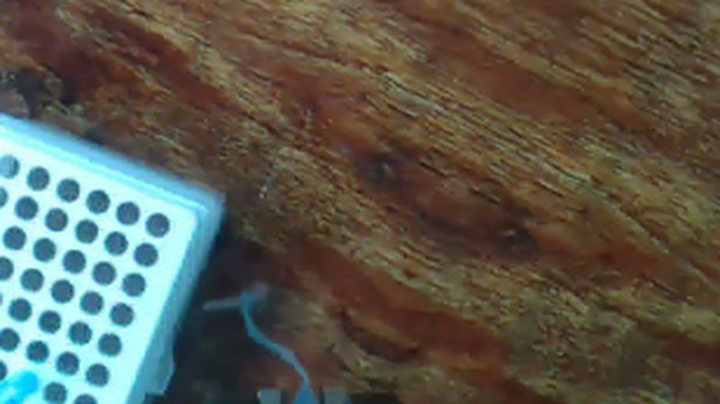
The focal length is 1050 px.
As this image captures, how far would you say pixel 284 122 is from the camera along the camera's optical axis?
0.402m

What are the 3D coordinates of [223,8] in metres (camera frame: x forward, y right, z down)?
(0.398, -0.052, -0.074)

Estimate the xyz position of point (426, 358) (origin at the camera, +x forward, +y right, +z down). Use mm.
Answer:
(410, 25, 59)

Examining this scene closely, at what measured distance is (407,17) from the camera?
400mm

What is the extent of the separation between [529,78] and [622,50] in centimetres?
3.7

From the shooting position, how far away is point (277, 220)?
40.5 cm

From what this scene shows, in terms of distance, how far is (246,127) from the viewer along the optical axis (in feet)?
1.318

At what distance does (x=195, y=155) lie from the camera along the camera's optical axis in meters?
0.402

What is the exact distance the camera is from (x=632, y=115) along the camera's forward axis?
40.6 centimetres

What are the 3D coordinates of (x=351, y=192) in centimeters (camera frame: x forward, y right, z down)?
(40.5, -0.3, -0.4)

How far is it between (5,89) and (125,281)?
10.3cm

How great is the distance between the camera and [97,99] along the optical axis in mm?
399

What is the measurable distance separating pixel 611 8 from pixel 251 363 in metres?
0.193

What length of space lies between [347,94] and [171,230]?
0.095 metres

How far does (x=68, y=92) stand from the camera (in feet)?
1.306

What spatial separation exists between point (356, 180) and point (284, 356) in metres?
0.072

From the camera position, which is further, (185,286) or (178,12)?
(178,12)

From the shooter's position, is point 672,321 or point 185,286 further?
point 672,321

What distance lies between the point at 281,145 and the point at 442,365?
10.4 cm

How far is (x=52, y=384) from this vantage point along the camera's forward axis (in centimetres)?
34.8
